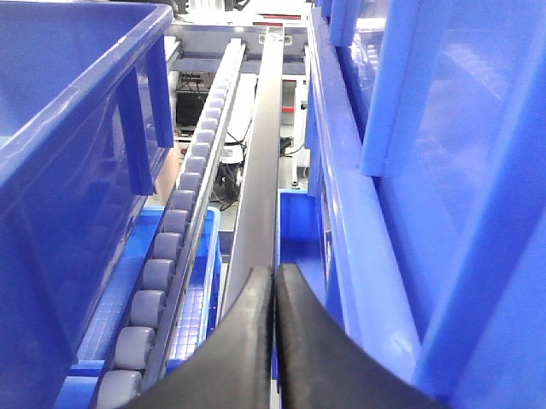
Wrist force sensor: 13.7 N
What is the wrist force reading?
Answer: The wrist force sensor reads 13.7 N.
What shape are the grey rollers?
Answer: Short, rounded cylinders
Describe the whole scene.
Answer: Blue panels fill both sides of the view, with a line of grey rollers and a flat grey strip running away between them. Blue bins or trays are visible lower down, and white equipment with dark cables is in the background. A blurry dark object pokes in from the bottom edge.
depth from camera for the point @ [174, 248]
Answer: 39.1 centimetres
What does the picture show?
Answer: A close view of a row of grey rollers and a long grey strip running between blue panels, with cables and equipment behind.
